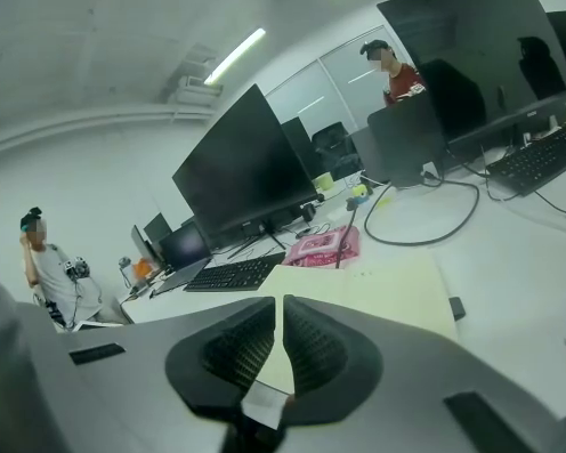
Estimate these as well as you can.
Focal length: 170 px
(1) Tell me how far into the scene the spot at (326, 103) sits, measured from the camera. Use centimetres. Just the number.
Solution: 258.0
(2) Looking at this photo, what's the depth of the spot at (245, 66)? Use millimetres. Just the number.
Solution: 2701
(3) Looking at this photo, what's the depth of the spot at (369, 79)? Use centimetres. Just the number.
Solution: 212.1
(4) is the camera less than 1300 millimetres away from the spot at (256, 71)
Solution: No.
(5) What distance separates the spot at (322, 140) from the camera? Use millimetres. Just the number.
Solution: 1453
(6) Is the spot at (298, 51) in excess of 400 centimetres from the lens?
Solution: No.
